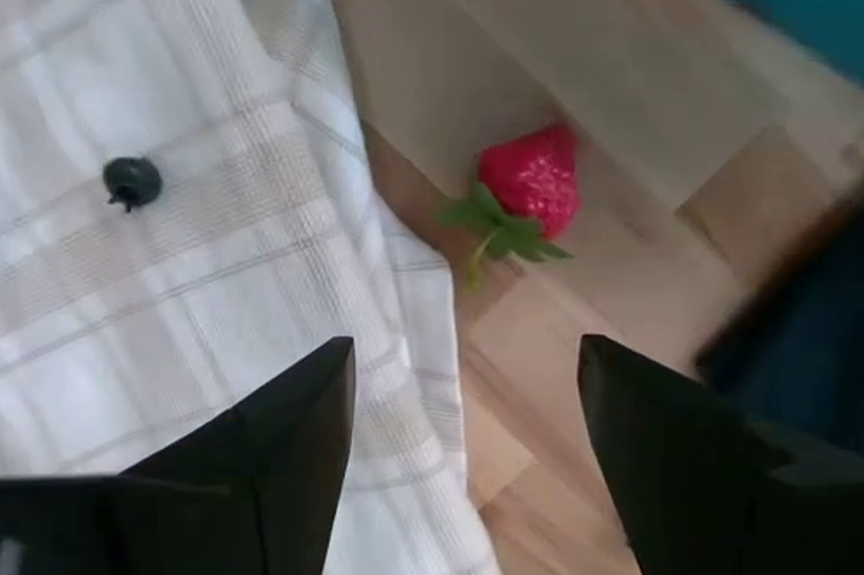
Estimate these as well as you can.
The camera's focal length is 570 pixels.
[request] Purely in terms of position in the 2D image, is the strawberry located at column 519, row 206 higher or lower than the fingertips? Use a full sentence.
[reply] In the 2D image, the strawberry located at column 519, row 206 appears higher than the fingertips.
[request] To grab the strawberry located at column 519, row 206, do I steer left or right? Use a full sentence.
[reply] From the hand's current position, the strawberry located at column 519, row 206 is to the right.
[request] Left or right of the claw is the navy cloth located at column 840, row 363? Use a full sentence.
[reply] Relative to the gripper, the navy cloth located at column 840, row 363 is on the right.
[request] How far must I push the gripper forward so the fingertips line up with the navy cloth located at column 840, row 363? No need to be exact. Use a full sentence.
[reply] Measured along the approach axis, the fingertips are short of the navy cloth located at column 840, row 363 by 52 millimetres.
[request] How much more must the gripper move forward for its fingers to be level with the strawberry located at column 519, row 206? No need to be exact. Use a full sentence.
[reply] Counting only the direction the gripper points, the strawberry located at column 519, row 206 is ahead of the jaw tips by 49 millimetres.
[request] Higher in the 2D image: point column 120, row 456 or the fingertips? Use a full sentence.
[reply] In the 2D image, the fingertips appear higher than point column 120, row 456.
